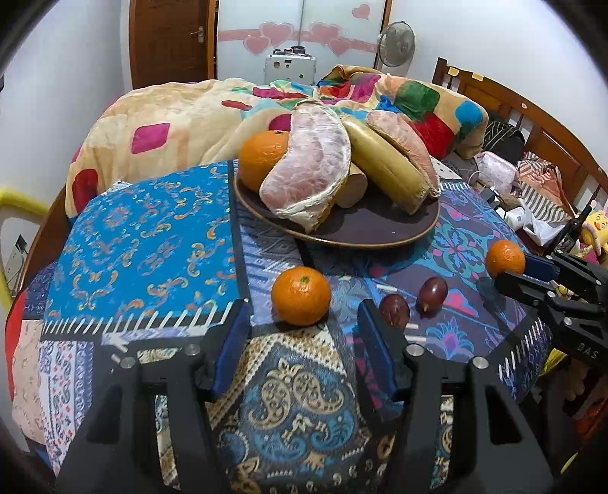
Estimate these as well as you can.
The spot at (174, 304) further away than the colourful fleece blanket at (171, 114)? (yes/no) No
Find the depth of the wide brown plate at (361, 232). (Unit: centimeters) Approximately 17.7 centimeters
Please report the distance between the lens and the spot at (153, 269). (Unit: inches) Approximately 5.8 inches
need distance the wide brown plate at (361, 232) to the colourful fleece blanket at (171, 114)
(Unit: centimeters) Approximately 53.8 centimeters
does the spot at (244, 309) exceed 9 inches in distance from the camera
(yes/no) No
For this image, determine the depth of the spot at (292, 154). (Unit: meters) Approximately 0.152 meters
